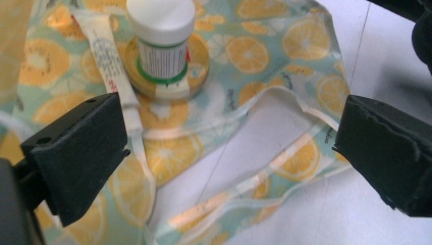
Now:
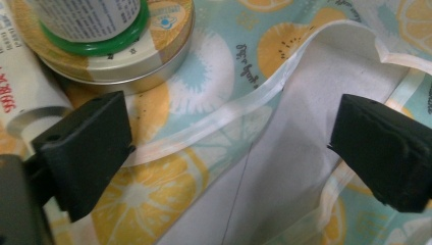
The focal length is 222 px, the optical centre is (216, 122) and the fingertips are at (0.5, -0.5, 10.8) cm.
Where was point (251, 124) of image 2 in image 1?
[228, 128]
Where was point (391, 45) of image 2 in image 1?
[310, 103]
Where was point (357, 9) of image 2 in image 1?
[292, 82]
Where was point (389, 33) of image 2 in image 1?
[310, 96]
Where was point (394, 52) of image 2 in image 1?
[311, 107]
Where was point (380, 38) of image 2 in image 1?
[302, 99]
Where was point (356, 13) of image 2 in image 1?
[290, 84]
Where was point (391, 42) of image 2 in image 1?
[311, 101]
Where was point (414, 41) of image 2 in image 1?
[322, 103]
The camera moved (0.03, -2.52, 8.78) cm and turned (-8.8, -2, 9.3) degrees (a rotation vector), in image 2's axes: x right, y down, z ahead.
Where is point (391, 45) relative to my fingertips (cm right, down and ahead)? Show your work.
In image 1: (310, 103)
Lens distortion: small
Without the rotation = (310, 103) rotated by (8.8, 2, -9.3) degrees = (315, 51)
Disparity in x = 315 - 391 = -76 px
Pixels from centre = 315 - 216 = 99 px
Depth = (focal length * move right - pixels from centre * move ahead) / disparity = (222 * 0.03 - 99 * 8.78) / (-76) = (6.66 - 869.22) / (-76) = -862.56 / (-76) = 11.3 cm
Right of the camera ~ 9.1 cm
Down from the camera ~ -4.0 cm
Offset = (right, down, depth) - fingertips = (9.1, -4.0, 11.3) - (0.5, -0.5, 10.8) = (8.6, -3.5, 0.5) cm
Between the fingers? no
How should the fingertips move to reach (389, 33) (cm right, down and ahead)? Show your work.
In image 1: (310, 96)
Lens distortion: small
Without the rotation = (310, 96) rotated by (8.8, 2, -9.3) degrees = (314, 43)
Disparity in x = 314 - 389 = -75 px
Pixels from centre = 314 - 216 = 98 px
Depth = (focal length * move right - pixels from centre * move ahead) / disparity = (222 * 0.03 - 98 * 8.78) / (-75) = (6.66 - 860.44) / (-75) = -853.78 / (-75) = 11.4 cm
Right of the camera = (x - centre x) * depth / focal length = (389 - 216) * 11.4 / 222 = 8.9 cm
Down from the camera = (y - centre y) * depth / focal length = (33 - 122) * 11.4 / 222 = -4.6 cm
Offset = (right, down, depth) - fingertips = (8.9, -4.6, 11.4) - (0.5, -0.5, 10.8) = (8.4, -4.1, 0.6) cm
Between the fingers? no
